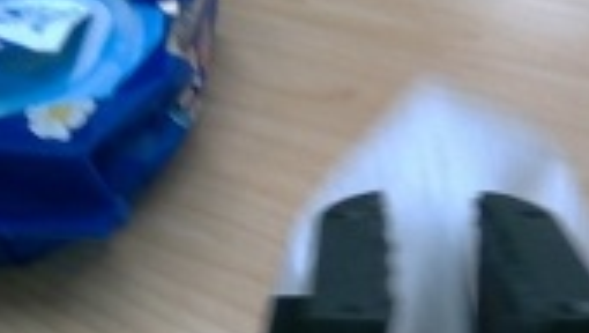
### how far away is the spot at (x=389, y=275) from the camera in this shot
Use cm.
8.2 cm

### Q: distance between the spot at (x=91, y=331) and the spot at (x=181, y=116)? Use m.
0.080 m

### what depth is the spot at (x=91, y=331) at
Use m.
0.236 m

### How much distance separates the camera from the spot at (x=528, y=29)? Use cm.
33.2 cm

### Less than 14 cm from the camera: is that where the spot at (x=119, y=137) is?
No

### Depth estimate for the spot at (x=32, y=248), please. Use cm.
24.5 cm

